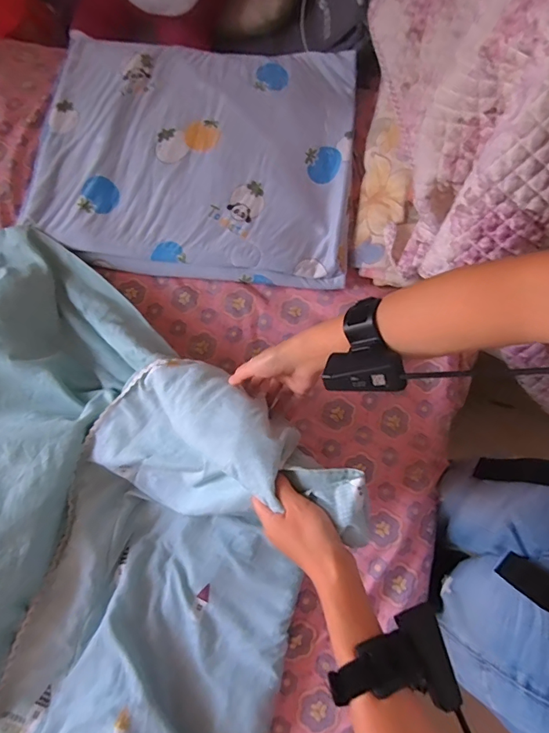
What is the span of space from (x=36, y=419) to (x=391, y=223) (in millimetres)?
652

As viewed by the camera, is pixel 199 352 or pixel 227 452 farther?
pixel 199 352

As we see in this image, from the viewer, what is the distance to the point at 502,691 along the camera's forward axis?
504 millimetres

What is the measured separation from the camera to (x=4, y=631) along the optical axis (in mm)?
657

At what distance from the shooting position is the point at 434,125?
2.053 feet

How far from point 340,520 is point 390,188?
617 millimetres

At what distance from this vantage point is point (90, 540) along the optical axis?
693mm

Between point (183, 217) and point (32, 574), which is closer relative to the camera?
point (32, 574)

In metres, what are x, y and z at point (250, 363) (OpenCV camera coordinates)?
(-0.028, -0.003, 0.518)

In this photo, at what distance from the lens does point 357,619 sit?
1.154 ft

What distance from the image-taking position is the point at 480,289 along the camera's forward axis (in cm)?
33.7

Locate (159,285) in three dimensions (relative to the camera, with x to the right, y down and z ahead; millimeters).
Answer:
(-214, -151, 843)

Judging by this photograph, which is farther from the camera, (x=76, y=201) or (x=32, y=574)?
(x=76, y=201)

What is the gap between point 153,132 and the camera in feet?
2.92

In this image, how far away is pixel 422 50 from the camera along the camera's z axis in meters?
0.73

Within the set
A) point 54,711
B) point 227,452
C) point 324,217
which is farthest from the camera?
point 324,217

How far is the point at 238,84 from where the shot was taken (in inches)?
36.68

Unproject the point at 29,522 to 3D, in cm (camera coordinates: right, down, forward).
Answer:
(-35.6, 22.6, 65.7)

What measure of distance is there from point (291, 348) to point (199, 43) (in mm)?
1000

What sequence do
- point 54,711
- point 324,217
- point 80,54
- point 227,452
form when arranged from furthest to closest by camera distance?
point 80,54, point 324,217, point 54,711, point 227,452

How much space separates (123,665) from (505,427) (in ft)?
3.48

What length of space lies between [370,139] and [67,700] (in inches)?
40.56

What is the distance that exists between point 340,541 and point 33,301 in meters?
0.66
